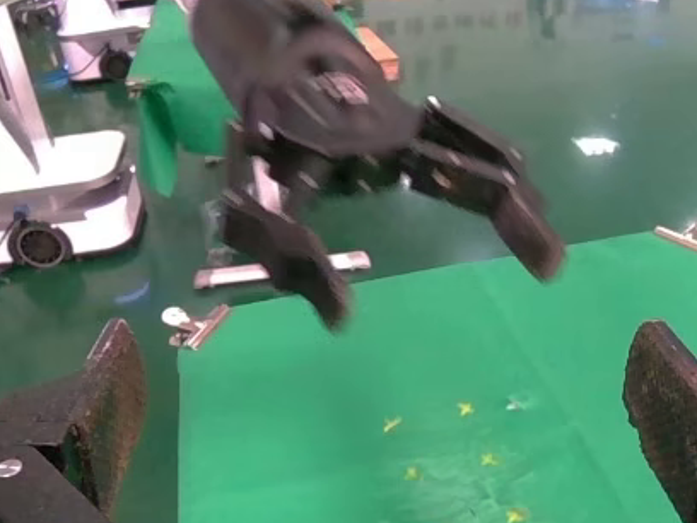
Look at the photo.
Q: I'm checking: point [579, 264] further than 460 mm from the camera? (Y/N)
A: Y
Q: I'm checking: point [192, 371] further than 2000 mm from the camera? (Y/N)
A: N
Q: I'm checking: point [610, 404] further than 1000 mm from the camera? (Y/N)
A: N
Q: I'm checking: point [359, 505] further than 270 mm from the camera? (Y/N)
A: Y
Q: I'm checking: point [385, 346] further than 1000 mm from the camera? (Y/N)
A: N
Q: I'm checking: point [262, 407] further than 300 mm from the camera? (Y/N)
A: Y
